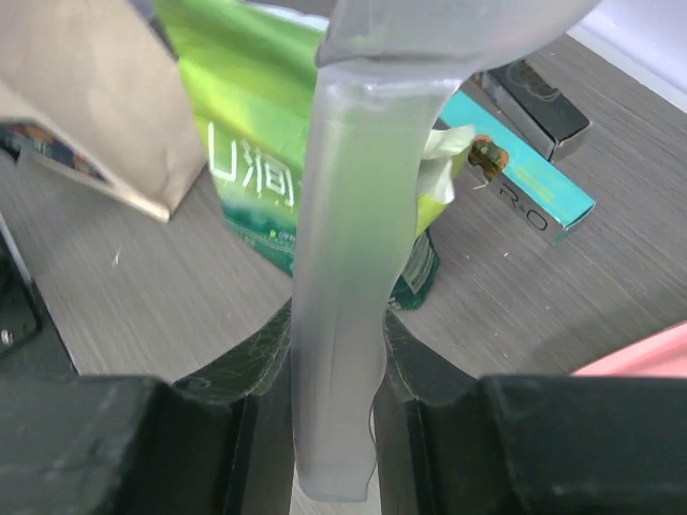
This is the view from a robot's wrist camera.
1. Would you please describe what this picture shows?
A black gripper holds a frosted, translucent scoop-like object above a grey wood-grain surface with a green bag, a brown paper bag, small turquoise and black boxes, and part of a pink object.
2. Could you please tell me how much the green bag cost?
Can't tell from the photo
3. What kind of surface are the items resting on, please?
A grey, wood-grain surface
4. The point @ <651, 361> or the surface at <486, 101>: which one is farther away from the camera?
The surface at <486, 101>.
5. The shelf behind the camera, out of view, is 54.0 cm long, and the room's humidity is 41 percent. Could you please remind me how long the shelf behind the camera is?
The shelf is 54.0 cm long.
